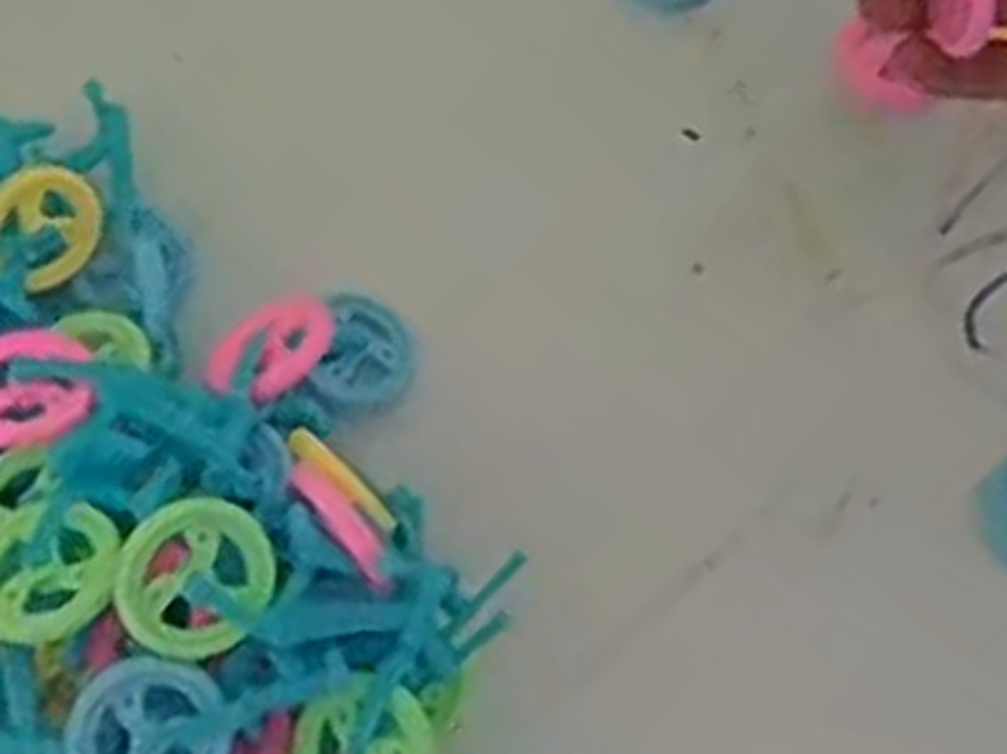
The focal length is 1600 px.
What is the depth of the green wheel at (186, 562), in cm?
30.3
